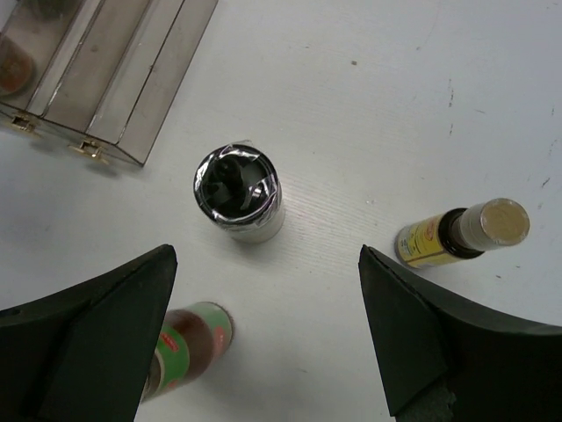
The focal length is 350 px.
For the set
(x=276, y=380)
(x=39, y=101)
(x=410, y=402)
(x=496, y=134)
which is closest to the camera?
(x=410, y=402)

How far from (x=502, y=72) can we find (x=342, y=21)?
7.28 inches

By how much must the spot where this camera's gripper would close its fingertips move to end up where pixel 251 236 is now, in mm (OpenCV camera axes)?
(-20, 1, 149)

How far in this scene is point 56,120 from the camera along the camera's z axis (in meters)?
0.380

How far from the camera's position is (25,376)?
6.4 centimetres

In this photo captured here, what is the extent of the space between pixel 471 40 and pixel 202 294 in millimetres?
401

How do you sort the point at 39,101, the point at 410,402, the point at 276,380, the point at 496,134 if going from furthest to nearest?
the point at 39,101 > the point at 496,134 > the point at 276,380 > the point at 410,402

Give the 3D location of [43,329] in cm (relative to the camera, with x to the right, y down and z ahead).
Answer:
(-4.8, 2.3, 6.8)

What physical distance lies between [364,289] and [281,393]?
22.8cm

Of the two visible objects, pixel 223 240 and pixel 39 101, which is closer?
pixel 223 240

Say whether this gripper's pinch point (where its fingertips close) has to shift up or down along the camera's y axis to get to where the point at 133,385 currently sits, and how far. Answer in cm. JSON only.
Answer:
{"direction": "down", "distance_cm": 3.8}

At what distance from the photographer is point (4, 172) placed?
14.70 inches

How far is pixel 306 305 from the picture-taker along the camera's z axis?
33.5cm

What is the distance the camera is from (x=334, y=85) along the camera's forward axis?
375 millimetres

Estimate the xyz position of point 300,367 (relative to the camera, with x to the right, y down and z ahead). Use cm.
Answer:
(1.8, 14.3, 32.5)

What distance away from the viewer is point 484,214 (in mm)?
193

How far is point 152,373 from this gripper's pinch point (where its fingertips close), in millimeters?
88

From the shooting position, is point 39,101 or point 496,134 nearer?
point 496,134

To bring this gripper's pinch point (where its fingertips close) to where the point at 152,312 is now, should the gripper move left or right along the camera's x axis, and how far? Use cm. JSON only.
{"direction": "left", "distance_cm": 4.1}

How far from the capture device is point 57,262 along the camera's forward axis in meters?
0.353

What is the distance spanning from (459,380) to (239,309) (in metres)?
0.287

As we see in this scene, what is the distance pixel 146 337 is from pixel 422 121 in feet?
1.134

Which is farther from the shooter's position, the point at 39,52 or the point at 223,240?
the point at 39,52

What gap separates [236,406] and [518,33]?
0.491 metres

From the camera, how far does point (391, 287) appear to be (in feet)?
0.353

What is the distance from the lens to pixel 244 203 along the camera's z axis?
0.241 meters

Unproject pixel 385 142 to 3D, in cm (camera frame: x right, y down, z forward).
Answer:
(11.0, -7.7, 36.1)
